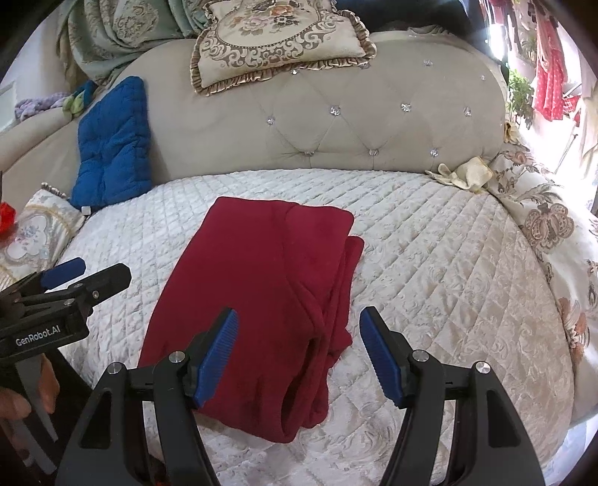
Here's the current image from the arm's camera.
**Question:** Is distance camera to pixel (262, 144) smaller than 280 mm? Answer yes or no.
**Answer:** no

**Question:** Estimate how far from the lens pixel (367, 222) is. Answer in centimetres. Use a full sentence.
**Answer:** The estimated depth of pixel (367, 222) from the camera is 34.5 cm.

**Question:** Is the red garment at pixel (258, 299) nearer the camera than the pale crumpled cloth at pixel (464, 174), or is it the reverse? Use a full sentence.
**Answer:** In the comparison between the red garment at pixel (258, 299) and the pale crumpled cloth at pixel (464, 174), the closer to the camera is the red garment.

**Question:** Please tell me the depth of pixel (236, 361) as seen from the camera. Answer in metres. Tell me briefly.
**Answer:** The camera is separated from pixel (236, 361) by 0.148 m.

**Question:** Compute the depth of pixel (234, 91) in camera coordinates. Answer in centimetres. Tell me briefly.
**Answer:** Pixel (234, 91) lies at roughly 47.7 cm from the camera.

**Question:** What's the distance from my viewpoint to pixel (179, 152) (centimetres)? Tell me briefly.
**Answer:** The camera is separated from pixel (179, 152) by 61.9 cm.

